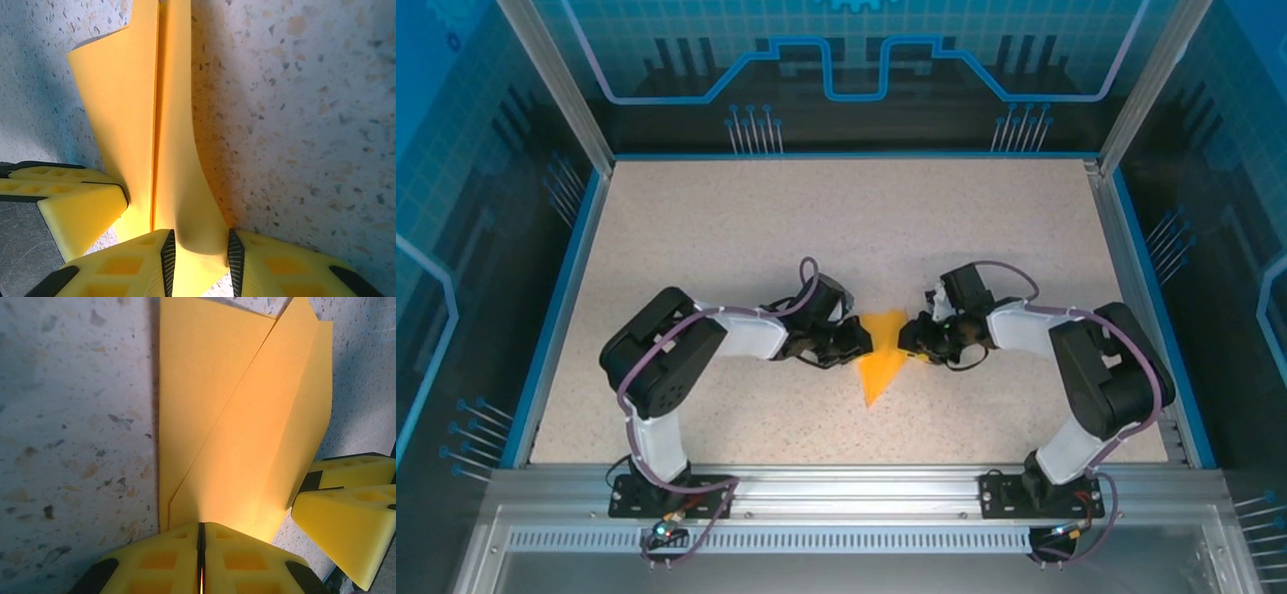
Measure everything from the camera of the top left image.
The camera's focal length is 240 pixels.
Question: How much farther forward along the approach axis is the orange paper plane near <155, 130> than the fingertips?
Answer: around 2.4 cm

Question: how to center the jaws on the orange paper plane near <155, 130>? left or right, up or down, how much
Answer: 1.9 cm to the left, 3.6 cm up

